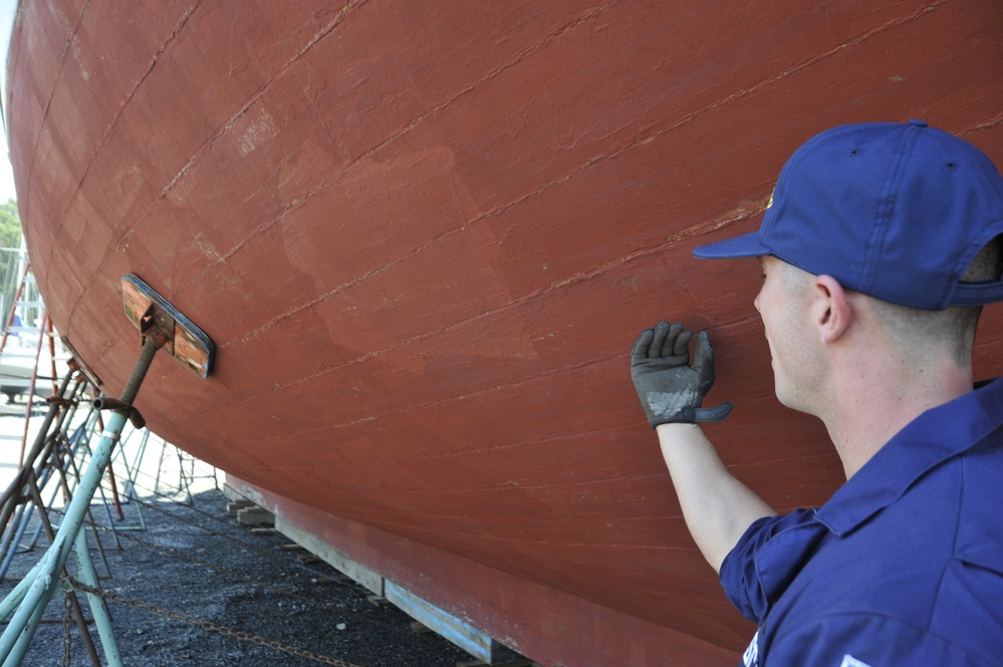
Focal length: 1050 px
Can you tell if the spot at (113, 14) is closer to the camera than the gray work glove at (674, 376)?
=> no
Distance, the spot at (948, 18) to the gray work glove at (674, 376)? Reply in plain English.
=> I get 48.3 centimetres.
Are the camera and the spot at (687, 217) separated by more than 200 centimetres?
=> no
